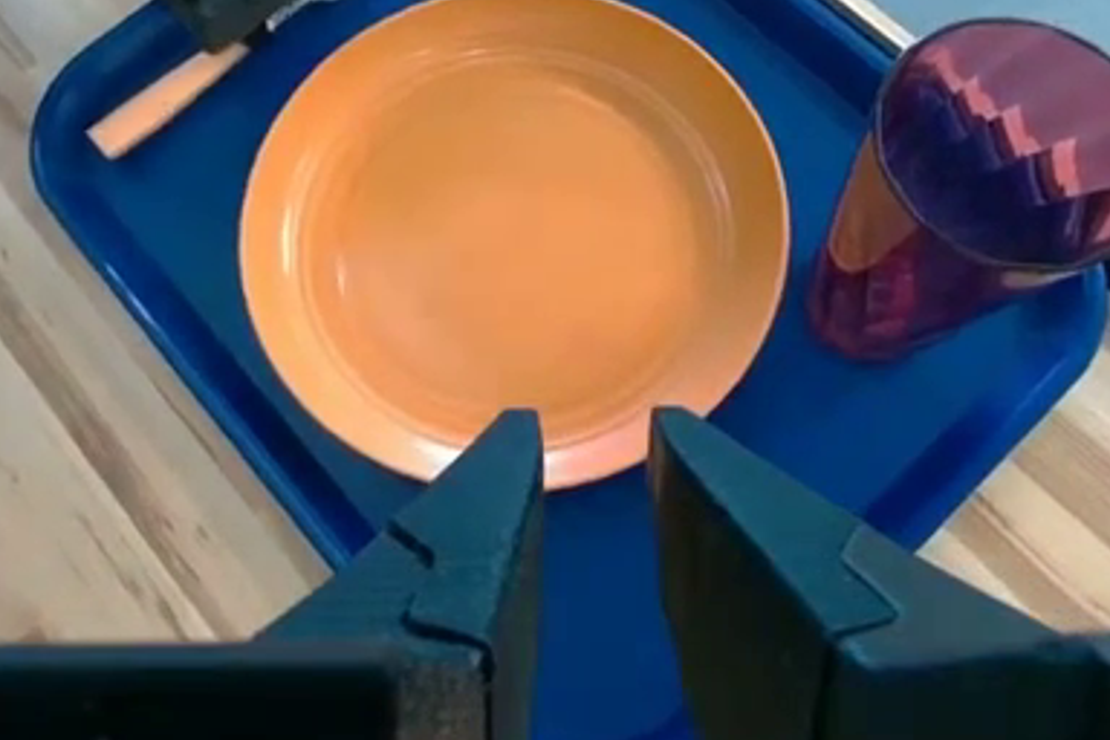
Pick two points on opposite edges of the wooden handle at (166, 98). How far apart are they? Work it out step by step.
Actual size ≈ 9.1 cm
Opposite edges: (99, 146), (244, 44)
Size in the image = √((244 − 99)² + (146 − 44)²) = 177 px
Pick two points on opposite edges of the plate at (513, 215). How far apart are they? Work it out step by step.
Actual size ≈ 24.8 cm
Opposite edges: (241, 238), (787, 238)
Size in the image = 787 − 241 = 546 px
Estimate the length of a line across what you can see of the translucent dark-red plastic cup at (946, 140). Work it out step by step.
Actual size ≈ 8.5 cm
Opposite edges: (905, 53), (1019, 293)
Size in the image = √((1019 − 905)² + (293 − 53)²) = 266 px
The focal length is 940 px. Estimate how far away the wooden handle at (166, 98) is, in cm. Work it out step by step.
Depth = focal length × actual size ÷ size in the image = 940 × 9.1 ÷ 177 = 48.3 cm
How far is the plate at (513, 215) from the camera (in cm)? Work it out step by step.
Depth = focal length × actual size ÷ size in the image = 940 × 24.8 ÷ 546 = 42.7 cm
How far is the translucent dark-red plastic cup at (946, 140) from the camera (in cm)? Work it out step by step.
Depth = focal length × actual size ÷ size in the image = 940 × 8.5 ÷ 266 = 30.0 cm
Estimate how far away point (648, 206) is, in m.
0.46
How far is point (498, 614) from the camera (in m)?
0.06
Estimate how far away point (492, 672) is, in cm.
6.0
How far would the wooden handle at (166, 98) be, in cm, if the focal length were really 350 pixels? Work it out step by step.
Depth = focal length × actual size ÷ size in the image = 350 × 9.1 ÷ 177 = 18.0 cm
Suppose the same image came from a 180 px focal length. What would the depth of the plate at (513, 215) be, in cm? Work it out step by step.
Depth = focal length × actual size ÷ size in the image = 180 × 24.8 ÷ 546 = 8.2 cm
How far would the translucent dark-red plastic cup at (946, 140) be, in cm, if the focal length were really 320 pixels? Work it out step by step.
Depth = focal length × actual size ÷ size in the image = 320 × 8.5 ÷ 266 = 10.2 cm
